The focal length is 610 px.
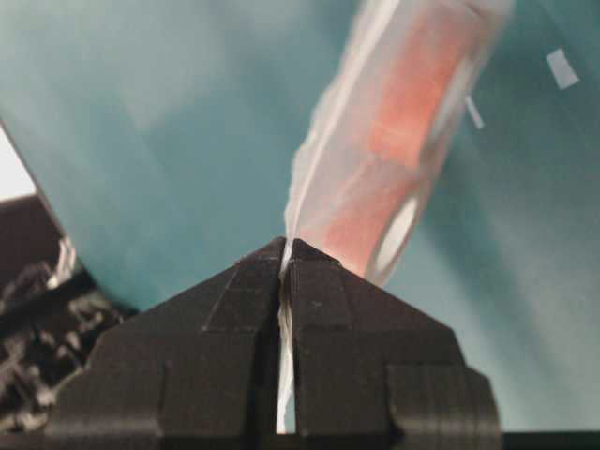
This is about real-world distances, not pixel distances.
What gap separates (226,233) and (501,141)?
0.187 metres

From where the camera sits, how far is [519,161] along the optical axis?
317 millimetres

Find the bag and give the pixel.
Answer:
[404, 121]

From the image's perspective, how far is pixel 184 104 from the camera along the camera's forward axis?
1.294 ft

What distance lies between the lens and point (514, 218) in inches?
12.91

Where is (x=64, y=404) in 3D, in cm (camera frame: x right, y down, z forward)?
(-3.0, 2.2, 8.0)

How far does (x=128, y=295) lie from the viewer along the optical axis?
18.62 inches

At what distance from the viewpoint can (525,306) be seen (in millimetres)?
341

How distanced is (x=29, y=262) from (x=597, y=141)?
410 millimetres

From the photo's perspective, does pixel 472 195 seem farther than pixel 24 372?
No

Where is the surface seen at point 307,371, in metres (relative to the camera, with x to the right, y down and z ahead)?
(0.002, 0.018, 0.082)

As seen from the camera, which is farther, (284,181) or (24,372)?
(24,372)

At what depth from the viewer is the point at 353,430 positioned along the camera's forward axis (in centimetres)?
7.7

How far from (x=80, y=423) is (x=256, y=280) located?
0.153 feet

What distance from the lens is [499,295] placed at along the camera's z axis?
0.345 meters

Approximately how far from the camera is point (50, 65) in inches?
16.99

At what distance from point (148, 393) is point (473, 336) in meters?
0.310

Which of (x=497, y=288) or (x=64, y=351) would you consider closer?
(x=497, y=288)
